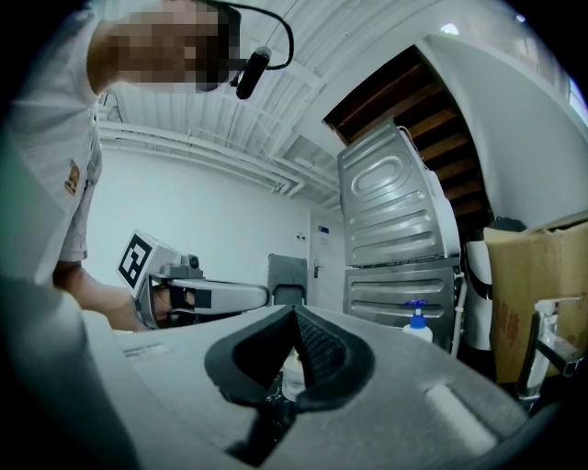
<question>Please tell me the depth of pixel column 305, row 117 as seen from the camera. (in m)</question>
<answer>~1.20 metres</answer>
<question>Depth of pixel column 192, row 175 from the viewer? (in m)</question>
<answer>~1.66 metres</answer>
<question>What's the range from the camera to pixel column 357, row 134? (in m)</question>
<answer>~1.32 metres</answer>
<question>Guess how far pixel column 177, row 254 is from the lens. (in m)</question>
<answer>~0.16 metres</answer>
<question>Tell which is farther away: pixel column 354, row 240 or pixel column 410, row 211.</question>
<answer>pixel column 354, row 240</answer>
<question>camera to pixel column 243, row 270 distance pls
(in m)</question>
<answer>~1.75 metres</answer>
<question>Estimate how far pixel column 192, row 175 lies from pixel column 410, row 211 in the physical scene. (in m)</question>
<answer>~2.44 metres</answer>
